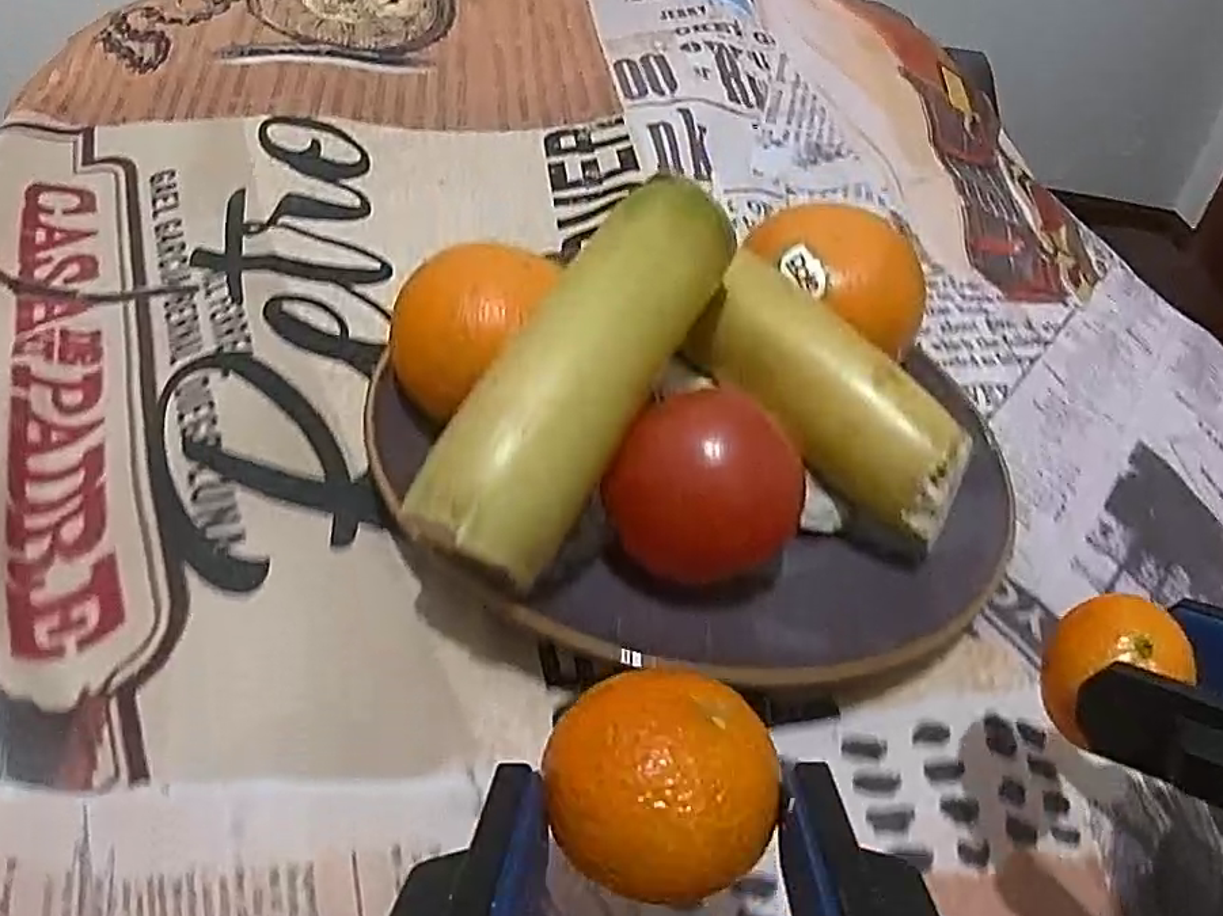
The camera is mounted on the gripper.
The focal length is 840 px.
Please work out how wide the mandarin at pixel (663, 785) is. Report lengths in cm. Approx. 3.4 cm
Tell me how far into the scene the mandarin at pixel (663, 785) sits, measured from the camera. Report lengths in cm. Approx. 11.1 cm
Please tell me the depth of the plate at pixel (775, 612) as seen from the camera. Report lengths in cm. Approx. 21.2 cm
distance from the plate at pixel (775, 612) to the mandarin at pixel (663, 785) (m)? Approx. 0.107 m
